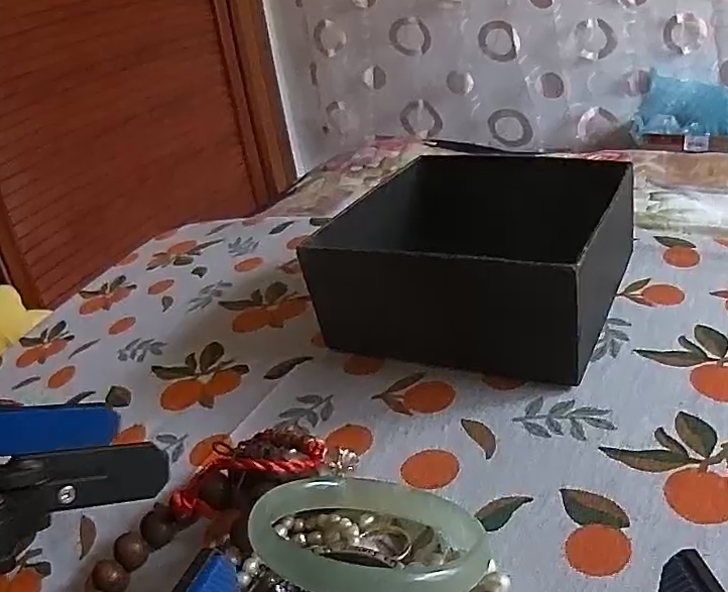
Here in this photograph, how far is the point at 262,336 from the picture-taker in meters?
0.336

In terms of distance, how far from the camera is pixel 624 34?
1.798m

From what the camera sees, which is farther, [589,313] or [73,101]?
[73,101]

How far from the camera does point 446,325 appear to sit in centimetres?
25.8

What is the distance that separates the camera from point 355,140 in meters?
2.373

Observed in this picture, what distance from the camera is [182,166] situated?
1.252 metres

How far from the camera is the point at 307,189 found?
1.432 metres

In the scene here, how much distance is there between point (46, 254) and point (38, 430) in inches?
33.61

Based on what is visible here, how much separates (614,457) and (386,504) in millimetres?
83

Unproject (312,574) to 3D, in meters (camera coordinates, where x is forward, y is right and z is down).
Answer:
(0.142, -0.014, 0.068)

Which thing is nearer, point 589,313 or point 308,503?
point 308,503

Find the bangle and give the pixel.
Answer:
(369,542)

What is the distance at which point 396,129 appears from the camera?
2.288m

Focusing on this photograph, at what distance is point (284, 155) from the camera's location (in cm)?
247.3

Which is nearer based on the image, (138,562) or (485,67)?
(138,562)

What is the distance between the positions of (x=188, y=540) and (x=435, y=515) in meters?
0.094

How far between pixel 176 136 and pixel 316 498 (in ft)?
3.860

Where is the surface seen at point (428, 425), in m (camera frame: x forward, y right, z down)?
(0.242, 0.025, 0.051)

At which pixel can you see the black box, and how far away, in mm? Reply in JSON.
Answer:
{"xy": [468, 267], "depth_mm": 238}
